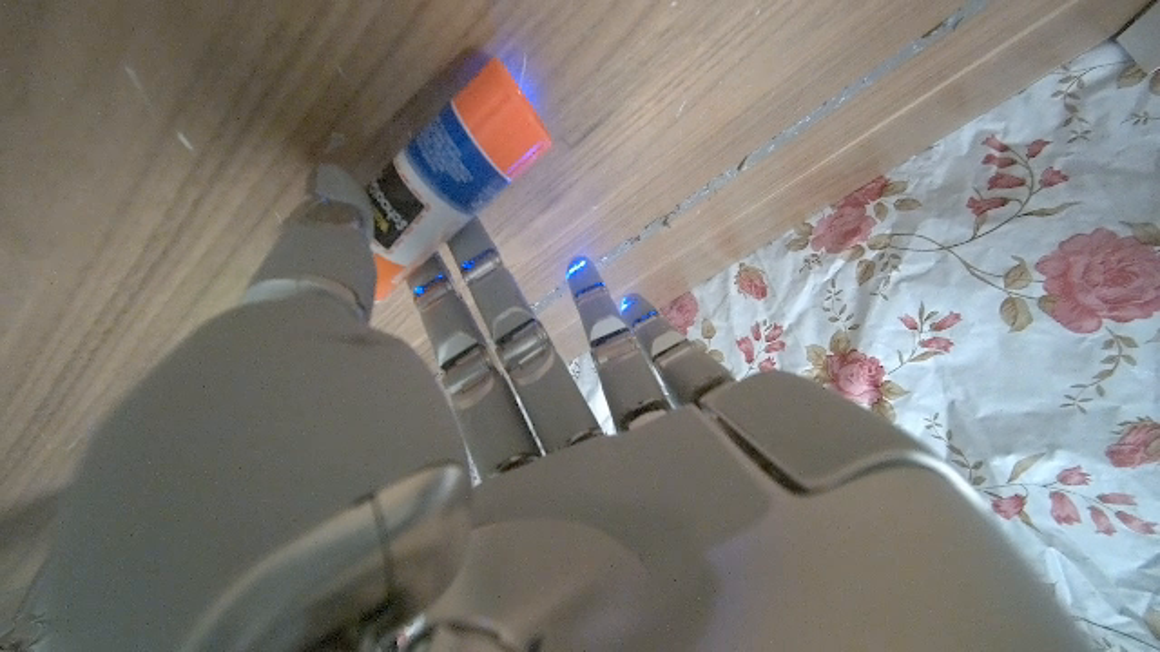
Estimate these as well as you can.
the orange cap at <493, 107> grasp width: 16 mm.
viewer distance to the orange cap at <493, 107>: 104 mm.
